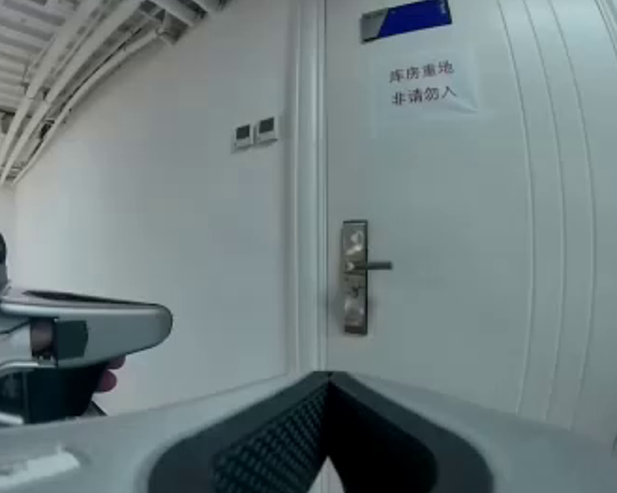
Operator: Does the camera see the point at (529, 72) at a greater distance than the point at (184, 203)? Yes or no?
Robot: no
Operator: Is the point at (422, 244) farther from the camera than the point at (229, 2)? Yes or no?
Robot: no
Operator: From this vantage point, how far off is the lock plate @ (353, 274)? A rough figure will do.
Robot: around 787 millimeters
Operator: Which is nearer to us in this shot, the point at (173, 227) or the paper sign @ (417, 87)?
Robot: the paper sign @ (417, 87)
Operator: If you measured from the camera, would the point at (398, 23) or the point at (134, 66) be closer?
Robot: the point at (398, 23)
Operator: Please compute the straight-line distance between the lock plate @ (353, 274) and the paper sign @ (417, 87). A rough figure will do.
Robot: around 560 millimeters
